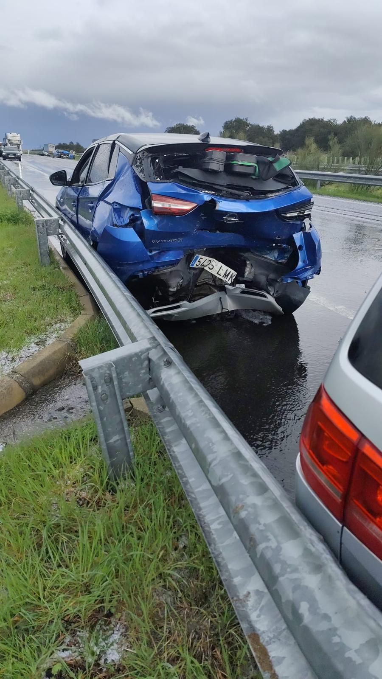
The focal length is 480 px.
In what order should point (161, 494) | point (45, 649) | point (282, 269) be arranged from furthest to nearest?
point (282, 269) > point (161, 494) > point (45, 649)

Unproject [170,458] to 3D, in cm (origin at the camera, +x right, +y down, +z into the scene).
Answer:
(-7, 42, 169)

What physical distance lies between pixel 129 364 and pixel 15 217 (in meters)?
9.06

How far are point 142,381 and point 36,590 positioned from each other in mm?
866

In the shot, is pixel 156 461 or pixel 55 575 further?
pixel 156 461

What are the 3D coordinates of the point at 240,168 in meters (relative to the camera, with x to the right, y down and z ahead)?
(0.39, -1.36, 3.80)

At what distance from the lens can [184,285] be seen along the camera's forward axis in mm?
4055

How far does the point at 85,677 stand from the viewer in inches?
59.4

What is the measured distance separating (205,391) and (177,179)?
2.42 meters

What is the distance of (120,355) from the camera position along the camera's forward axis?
188cm

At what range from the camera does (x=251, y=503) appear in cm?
116

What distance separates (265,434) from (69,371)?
5.29 feet

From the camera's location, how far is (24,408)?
3293 millimetres

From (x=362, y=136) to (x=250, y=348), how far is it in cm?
1947

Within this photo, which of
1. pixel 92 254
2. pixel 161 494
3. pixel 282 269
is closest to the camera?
pixel 161 494

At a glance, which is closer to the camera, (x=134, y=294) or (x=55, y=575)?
(x=55, y=575)

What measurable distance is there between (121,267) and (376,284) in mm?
2683

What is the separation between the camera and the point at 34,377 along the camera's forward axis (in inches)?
136

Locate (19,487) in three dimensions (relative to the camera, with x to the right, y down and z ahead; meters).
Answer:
(-0.82, 0.71, 2.27)

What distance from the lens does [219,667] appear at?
4.98ft

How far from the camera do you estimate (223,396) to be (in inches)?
136

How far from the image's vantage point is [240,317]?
16.5 ft

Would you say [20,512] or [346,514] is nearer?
[346,514]
